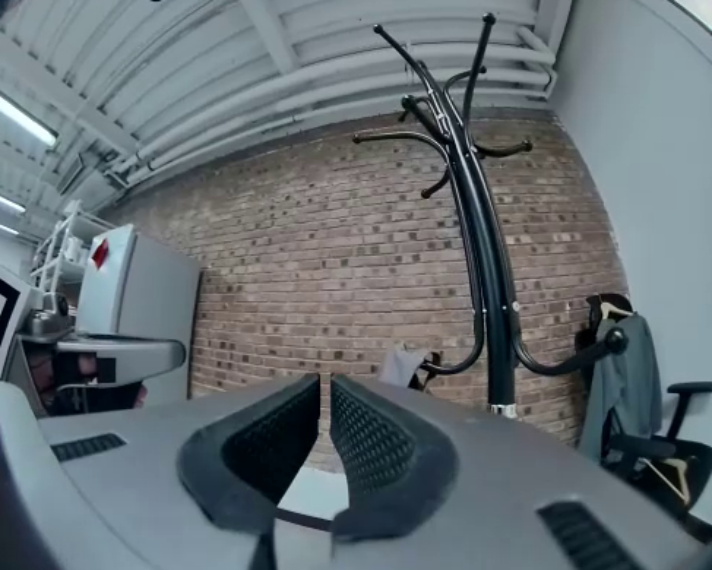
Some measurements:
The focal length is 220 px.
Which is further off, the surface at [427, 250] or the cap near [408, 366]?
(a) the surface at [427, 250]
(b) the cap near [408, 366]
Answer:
(a)
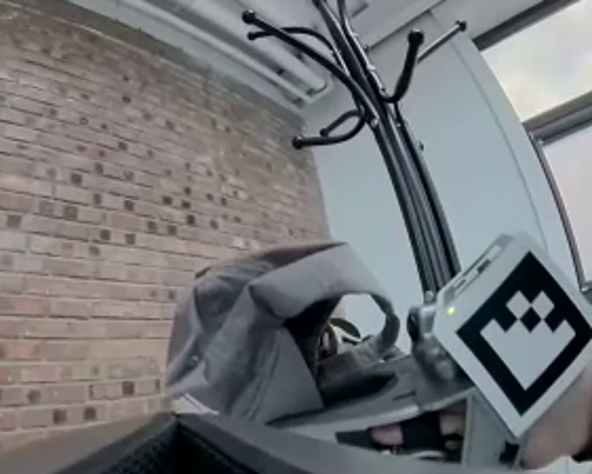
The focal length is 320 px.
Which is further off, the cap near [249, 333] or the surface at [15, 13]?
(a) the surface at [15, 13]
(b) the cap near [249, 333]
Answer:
(a)
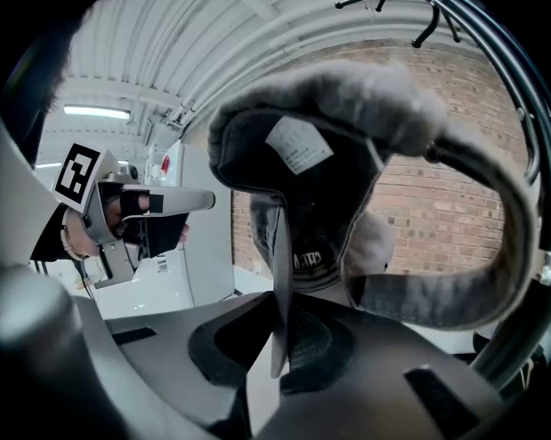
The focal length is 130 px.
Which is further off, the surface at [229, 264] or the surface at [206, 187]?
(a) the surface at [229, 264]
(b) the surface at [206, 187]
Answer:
(a)
